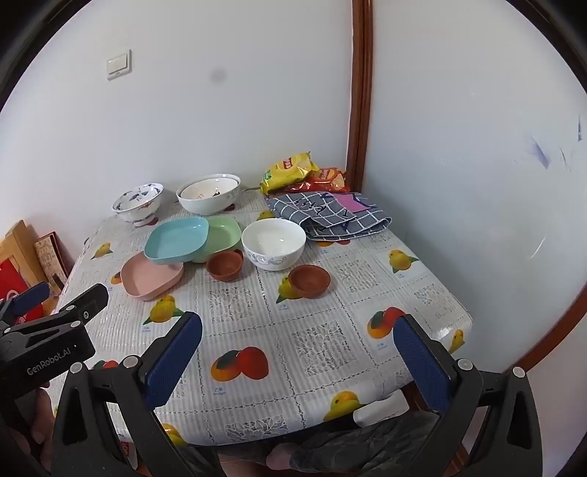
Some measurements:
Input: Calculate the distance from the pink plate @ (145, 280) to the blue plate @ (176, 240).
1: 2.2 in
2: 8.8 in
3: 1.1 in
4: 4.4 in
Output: 4
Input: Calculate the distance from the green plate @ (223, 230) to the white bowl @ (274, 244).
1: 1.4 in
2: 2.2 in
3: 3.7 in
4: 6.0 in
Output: 4
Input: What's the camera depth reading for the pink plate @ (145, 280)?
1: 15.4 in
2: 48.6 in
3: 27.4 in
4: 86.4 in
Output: 1
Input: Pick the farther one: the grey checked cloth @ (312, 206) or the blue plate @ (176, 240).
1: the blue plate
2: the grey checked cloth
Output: 2
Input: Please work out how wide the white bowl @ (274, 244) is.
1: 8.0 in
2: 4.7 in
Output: 2
